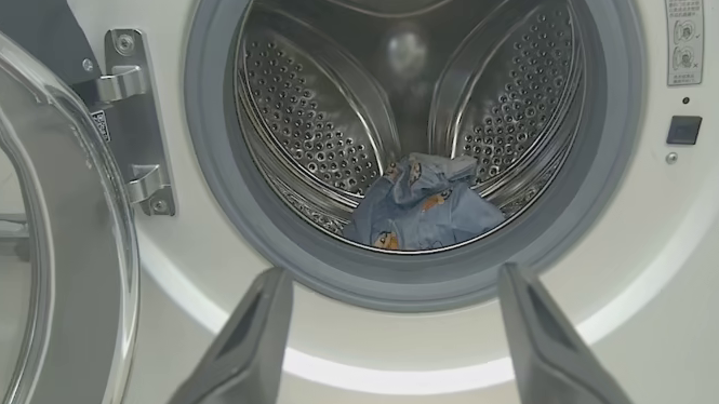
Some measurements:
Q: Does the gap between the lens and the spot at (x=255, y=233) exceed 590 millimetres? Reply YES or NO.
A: NO
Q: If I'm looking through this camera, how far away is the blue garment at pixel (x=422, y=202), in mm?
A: 493 millimetres
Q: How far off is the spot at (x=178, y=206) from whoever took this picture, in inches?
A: 15.1 inches
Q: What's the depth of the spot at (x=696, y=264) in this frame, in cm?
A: 36.0 centimetres
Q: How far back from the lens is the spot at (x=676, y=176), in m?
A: 0.341 metres
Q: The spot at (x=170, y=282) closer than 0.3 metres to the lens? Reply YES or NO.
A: NO
